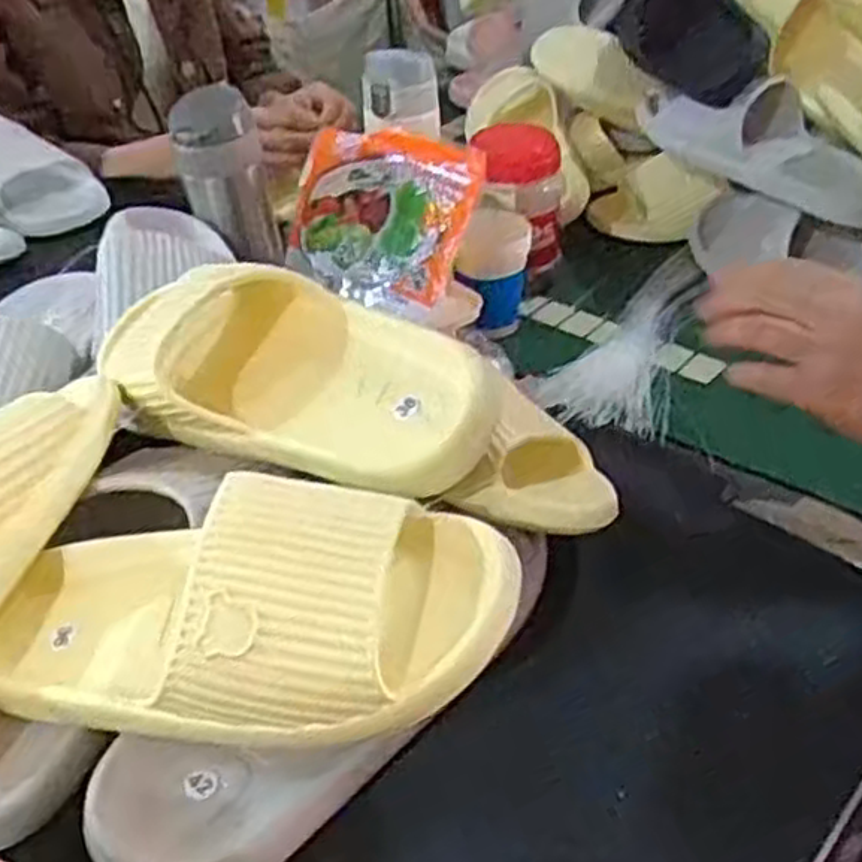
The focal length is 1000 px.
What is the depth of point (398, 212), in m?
0.786
